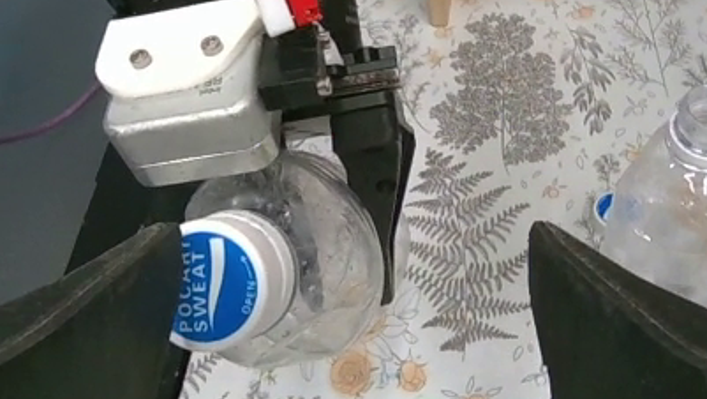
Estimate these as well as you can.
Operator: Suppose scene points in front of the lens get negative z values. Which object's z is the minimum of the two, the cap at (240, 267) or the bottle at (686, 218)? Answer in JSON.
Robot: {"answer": "the bottle"}
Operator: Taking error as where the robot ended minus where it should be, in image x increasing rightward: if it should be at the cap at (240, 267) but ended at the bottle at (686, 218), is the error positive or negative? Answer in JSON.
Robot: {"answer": "positive"}
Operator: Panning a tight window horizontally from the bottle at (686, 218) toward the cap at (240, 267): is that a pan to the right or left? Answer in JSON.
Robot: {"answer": "left"}
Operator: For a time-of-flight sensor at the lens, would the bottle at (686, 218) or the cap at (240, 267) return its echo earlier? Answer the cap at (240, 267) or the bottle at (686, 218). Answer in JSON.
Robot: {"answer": "the cap"}
